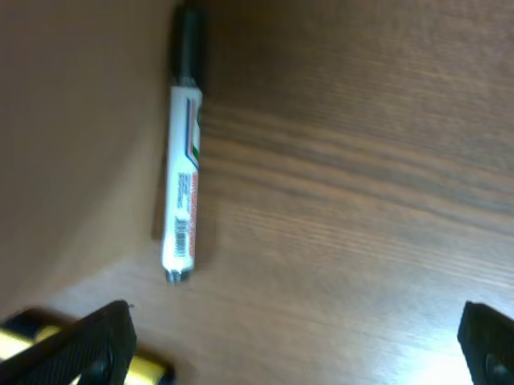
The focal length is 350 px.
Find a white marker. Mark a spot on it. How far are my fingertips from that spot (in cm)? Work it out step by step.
Where the fingertips would meet: pixel (299, 318), depth ≈ 9.5 cm
White marker: pixel (183, 160), depth ≈ 17.7 cm
Ahead = object depth - fingertip depth = 17.7 - 9.5 = 8.2 cm
Right of the fingertips ≈ -5.9 cm
Down from the fingertips ≈ -5.0 cm
Straight-line distance = √(ahead² + right² + down²) = √(8.2² + (-5.9)² + (-5.0)²) = 11.3 cm
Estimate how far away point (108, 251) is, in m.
0.163
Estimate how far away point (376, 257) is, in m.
0.187
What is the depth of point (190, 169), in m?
0.178
